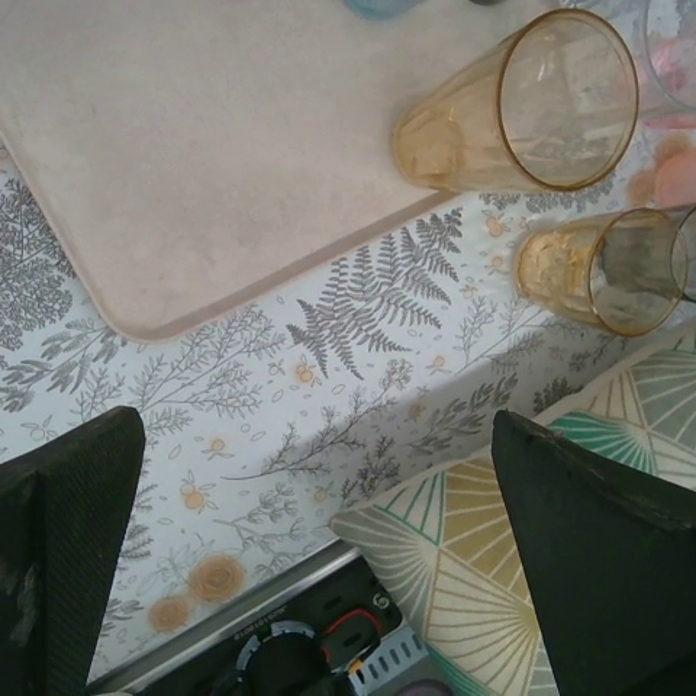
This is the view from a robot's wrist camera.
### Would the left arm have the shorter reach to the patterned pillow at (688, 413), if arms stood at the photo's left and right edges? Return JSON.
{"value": "no"}

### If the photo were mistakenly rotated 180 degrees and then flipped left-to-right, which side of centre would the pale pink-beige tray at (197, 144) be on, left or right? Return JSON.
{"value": "left"}

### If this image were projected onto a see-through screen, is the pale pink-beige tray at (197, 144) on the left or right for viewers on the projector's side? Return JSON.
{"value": "left"}

